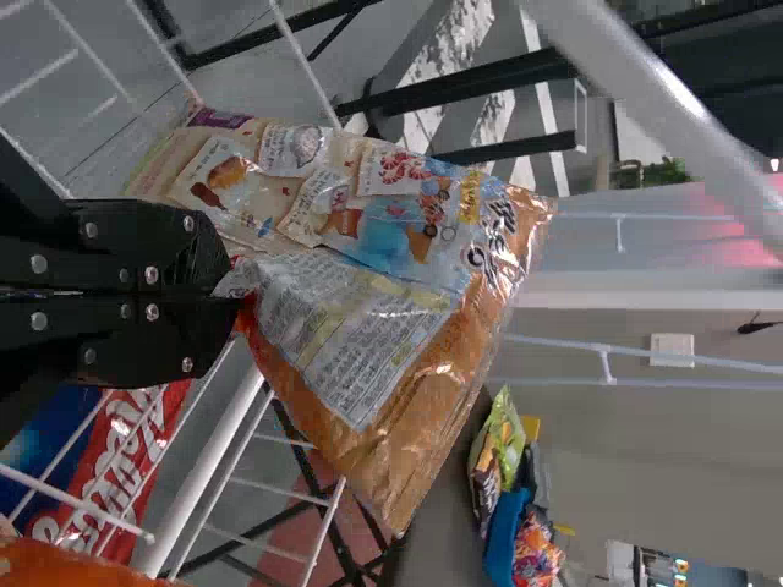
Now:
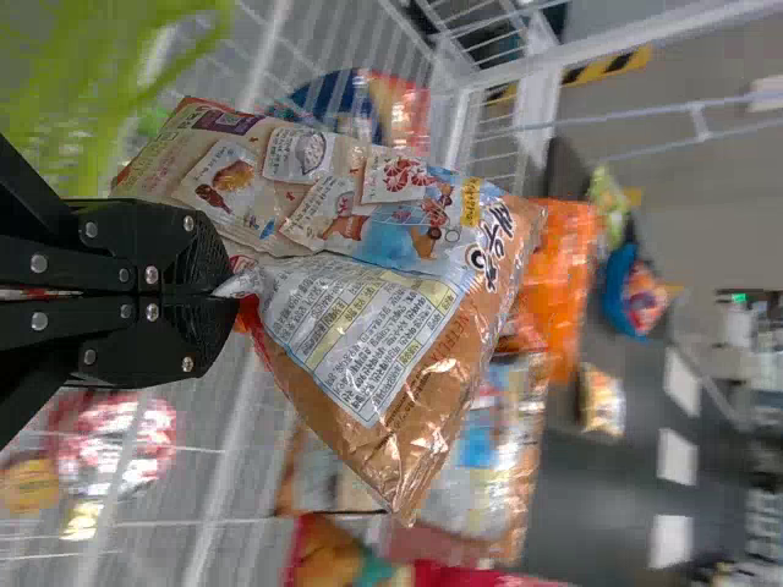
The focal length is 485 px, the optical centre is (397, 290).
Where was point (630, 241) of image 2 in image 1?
[526, 484]
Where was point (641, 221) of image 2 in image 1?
[540, 460]
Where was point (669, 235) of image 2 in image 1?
[567, 476]
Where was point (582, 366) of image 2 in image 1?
out of view
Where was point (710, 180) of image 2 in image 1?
[612, 427]
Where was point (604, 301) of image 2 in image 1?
[489, 558]
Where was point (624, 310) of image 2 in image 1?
[514, 577]
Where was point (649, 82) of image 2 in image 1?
[557, 309]
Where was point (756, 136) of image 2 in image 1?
[658, 391]
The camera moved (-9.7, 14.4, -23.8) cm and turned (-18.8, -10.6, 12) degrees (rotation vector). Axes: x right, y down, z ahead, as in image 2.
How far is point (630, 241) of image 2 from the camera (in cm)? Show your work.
Same point in image 1: (526, 484)
Lens distortion: small
Corrected for the turn = (526, 484) rotated by (18.8, 10.6, -12) degrees = (638, 284)
Shift in y = 284 − 241 = 43 px
Pixels from centre = 284 − 290 = -6 px
Depth = (focal length × move down − pixels from centre × move ahead) / shift = (485 × 14.4 − (-6) × (-23.8)) / 43 = (6984 − 142.8) / 43 = 6841.2 / 43 = 159.1 cm
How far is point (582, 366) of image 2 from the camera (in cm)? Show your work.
Same point in image 1: out of view, so can't triangulate
Depth by eye ≈ 137.5 cm
